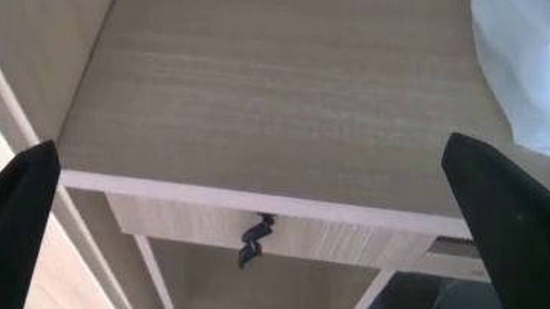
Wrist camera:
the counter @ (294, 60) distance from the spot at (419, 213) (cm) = 15.8
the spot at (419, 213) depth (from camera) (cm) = 35.4
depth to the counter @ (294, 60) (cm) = 42.5
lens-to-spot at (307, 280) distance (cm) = 87.4
